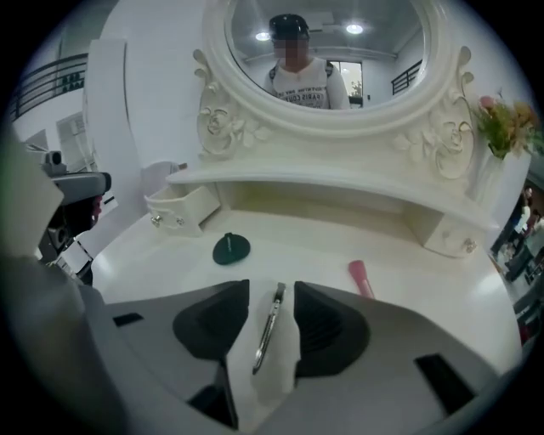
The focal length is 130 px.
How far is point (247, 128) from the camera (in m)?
0.25
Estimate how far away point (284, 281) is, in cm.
14.1
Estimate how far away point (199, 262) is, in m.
0.17
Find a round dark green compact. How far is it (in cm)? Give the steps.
Location: (233, 248)
Endpoints: (218, 264), (243, 237)
Size in pixels = sqrt((243 - 218)^2 + (264 - 237)^2) = 37 px
Physical size ≈ 5.2 cm
Depth = focal length * physical size / size in pixels = 130 * 5.2 / 37 = 18.3 cm
